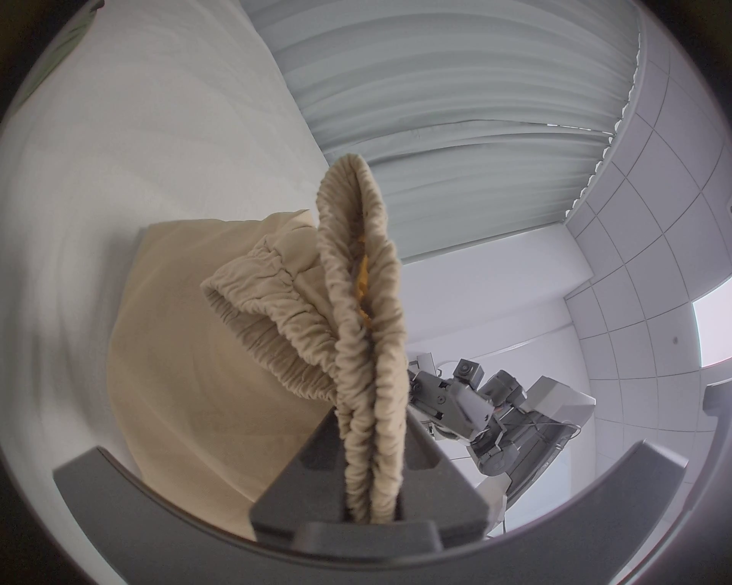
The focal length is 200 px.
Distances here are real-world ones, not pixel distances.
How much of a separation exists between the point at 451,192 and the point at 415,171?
0.371 m

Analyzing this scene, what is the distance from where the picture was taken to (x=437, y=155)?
3.469 ft

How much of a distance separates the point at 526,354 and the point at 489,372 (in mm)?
583

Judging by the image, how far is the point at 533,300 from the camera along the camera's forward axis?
1.850 m

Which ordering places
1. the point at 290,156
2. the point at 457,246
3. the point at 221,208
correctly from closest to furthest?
the point at 221,208 → the point at 290,156 → the point at 457,246

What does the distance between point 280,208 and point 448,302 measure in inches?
77.45

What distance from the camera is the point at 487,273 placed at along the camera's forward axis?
1.942 meters

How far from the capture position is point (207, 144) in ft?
0.647

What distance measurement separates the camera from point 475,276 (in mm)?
1968

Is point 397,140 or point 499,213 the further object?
point 499,213

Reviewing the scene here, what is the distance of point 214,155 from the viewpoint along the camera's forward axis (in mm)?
212

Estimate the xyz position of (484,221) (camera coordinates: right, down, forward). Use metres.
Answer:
(1.135, -0.688, 1.659)

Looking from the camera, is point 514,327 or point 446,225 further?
point 514,327

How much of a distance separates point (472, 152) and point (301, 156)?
1.108 m

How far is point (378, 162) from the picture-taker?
1092 millimetres

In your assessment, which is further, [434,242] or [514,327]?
[514,327]

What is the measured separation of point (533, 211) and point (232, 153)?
2.422 m

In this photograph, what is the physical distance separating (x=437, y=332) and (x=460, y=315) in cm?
31.8

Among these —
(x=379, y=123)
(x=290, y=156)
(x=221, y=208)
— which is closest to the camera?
(x=221, y=208)

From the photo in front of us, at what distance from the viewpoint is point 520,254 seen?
1870 mm

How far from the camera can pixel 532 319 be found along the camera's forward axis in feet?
6.894

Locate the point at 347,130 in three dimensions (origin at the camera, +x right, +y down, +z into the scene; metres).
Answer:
(-0.099, -0.903, 0.906)

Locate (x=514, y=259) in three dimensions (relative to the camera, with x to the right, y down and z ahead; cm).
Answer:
(166.8, -38.3, 188.5)
